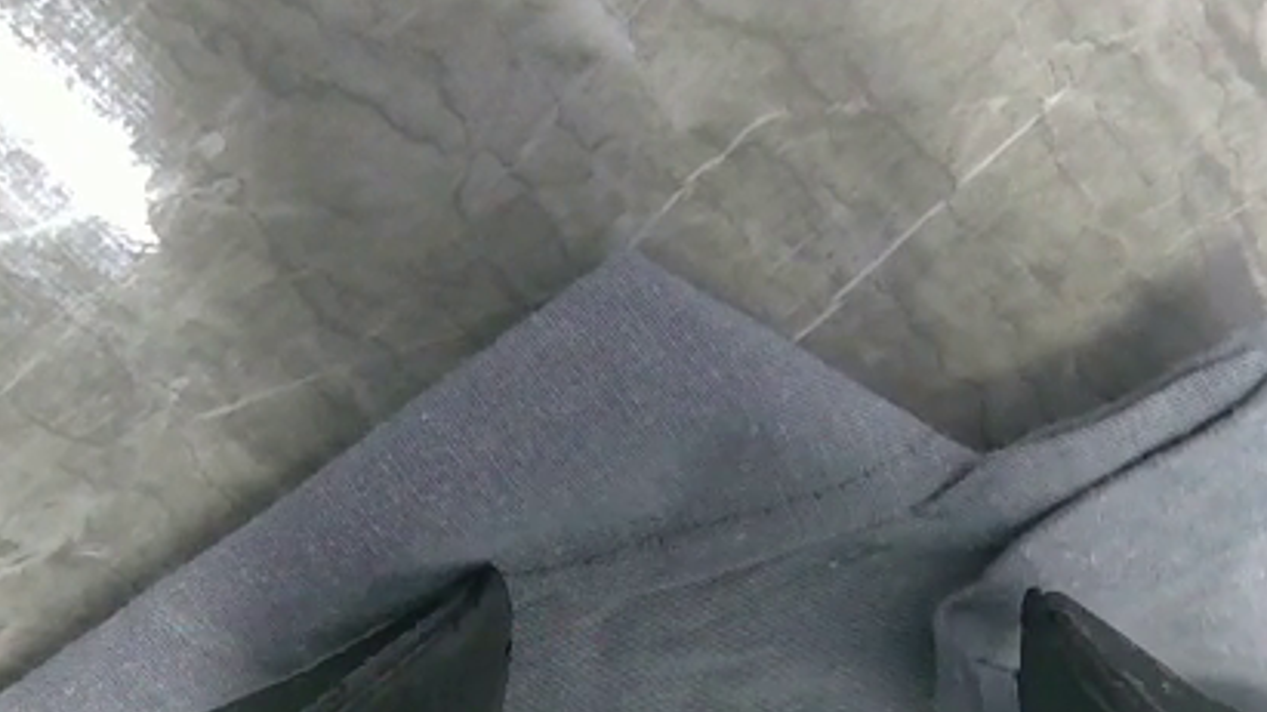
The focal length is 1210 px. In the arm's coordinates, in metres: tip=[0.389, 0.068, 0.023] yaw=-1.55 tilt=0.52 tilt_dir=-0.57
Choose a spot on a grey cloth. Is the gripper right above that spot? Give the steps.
Grey cloth: at (753, 559)
Spot straight below the gripper: (742, 578)
Error right in the image ≈ 0.001 m
Error up in the image ≈ 0.003 m
Image right, in the arm's axes = (cos(yaw), sin(yaw)) = (cos(-1.55), sin(-1.55)) = (0.021, -1.000)
Image up, in the arm's axes = (-sin(yaw), cos(yaw)) = (1.000, 0.021)
Move = error right * image right + error up * image up = 0.001 * (0.021, -1.000) + 0.003 * (1.000, 0.021) = (0.003, -0.001) m
New position = tip + move = (0.389, 0.068) + (0.003, -0.001) = (0.392, 0.067) m
Length of the move = sqrt(0.003^2 + (-0.001)^2) = 0.003 m
Lined up (within 0.02 m)? 0.003 < 0.02, so yes
